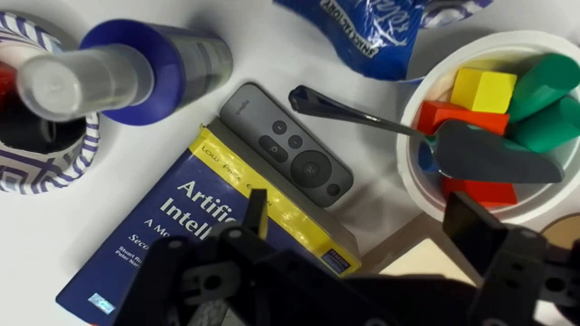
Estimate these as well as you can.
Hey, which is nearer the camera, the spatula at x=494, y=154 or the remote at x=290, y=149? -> the spatula
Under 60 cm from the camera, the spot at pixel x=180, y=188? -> yes
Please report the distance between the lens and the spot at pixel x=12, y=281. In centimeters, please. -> 36.7 cm
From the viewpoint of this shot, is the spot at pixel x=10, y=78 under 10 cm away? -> no
